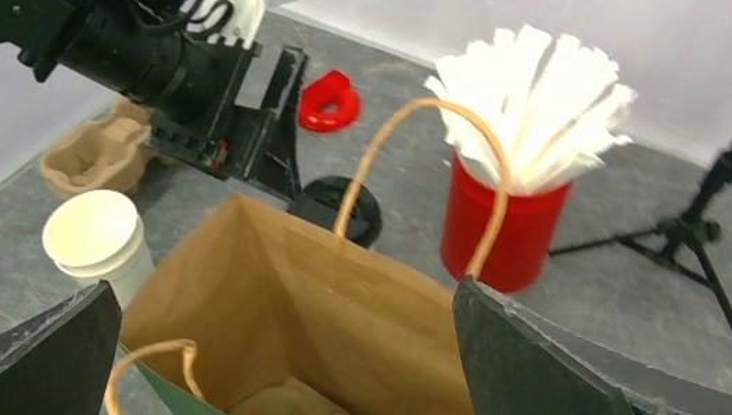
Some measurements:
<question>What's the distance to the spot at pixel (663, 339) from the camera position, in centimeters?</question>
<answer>59.3 centimeters.</answer>
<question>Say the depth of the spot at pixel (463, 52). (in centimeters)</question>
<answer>85.3 centimeters.</answer>
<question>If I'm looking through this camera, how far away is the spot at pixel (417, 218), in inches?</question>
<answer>27.2 inches.</answer>
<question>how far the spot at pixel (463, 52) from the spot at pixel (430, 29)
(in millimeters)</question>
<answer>57 millimeters.</answer>
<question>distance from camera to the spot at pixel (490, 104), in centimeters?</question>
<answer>50.6 centimeters.</answer>
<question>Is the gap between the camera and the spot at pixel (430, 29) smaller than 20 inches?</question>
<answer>No.</answer>
